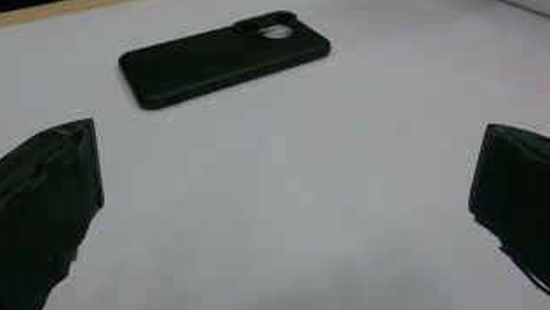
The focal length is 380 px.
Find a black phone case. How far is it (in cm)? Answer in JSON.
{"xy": [178, 70], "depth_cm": 28.7}
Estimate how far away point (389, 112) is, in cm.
25.9
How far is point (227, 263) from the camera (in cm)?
17.6
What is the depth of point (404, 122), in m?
0.250
